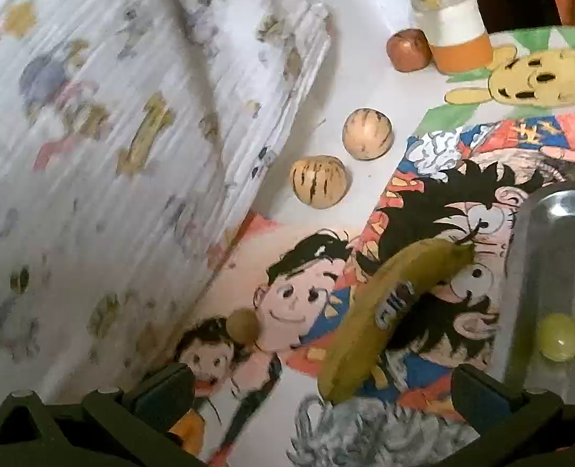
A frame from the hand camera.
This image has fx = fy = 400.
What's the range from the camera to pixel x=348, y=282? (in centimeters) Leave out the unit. 29.7
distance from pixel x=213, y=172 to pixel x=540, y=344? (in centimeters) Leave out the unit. 28.8
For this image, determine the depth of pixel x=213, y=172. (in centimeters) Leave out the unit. 34.8
